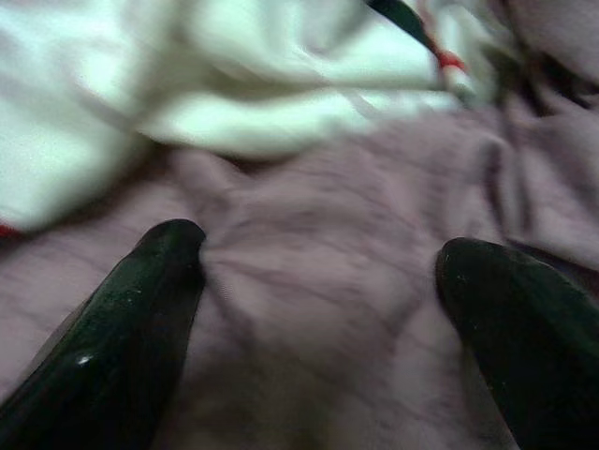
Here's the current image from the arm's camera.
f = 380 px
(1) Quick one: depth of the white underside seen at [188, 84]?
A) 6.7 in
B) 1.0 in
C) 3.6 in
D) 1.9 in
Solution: C) 3.6 in
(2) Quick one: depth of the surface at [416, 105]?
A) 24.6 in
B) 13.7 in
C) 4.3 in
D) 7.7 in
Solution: C) 4.3 in
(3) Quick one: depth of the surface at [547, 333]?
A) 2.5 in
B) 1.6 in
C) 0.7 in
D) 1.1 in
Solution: A) 2.5 in
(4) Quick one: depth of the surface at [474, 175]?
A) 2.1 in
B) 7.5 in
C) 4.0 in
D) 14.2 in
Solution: C) 4.0 in
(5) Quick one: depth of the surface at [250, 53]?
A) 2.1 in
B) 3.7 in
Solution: B) 3.7 in
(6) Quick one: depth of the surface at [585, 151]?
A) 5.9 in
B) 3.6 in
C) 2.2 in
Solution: B) 3.6 in
